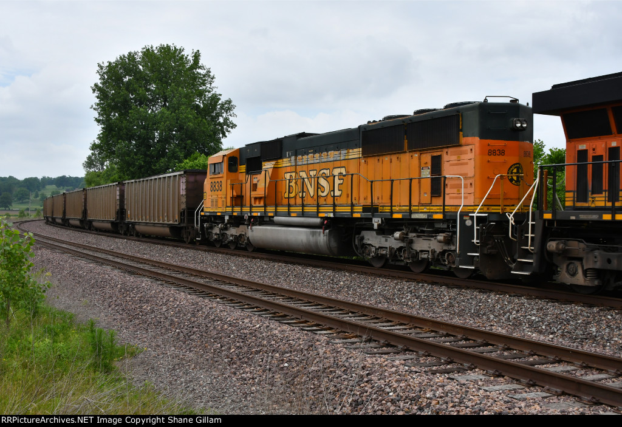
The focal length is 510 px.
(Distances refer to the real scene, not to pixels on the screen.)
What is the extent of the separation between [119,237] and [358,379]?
25.3 metres

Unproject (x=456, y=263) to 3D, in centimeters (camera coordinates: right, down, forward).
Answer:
(286, 99, 1008)

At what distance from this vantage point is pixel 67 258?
16.6 meters

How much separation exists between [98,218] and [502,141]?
28.9 m

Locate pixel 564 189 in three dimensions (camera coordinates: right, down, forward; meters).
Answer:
(4.84, -0.45, 9.77)

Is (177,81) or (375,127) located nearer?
(375,127)

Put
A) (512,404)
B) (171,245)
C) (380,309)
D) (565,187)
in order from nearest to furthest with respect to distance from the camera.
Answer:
(512,404) < (380,309) < (565,187) < (171,245)

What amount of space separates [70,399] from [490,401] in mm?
3686

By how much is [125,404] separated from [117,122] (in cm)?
4246

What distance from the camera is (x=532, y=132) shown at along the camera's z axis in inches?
432

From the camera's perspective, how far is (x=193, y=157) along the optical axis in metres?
38.8

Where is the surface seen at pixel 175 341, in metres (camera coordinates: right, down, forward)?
(-1.90, 1.80, 7.21)

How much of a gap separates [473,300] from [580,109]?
12.6ft

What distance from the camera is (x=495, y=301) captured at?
855 centimetres

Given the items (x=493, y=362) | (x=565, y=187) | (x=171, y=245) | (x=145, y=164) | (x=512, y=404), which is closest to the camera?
(x=512, y=404)

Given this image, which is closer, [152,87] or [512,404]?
[512,404]

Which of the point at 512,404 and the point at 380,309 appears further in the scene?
the point at 380,309

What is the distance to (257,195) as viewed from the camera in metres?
17.1

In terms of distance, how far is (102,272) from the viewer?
43.3 feet

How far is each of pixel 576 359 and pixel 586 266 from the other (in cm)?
298

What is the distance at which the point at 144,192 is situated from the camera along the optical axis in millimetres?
26531

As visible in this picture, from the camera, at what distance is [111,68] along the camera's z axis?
45281 millimetres

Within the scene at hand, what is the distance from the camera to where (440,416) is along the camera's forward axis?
3.65 metres
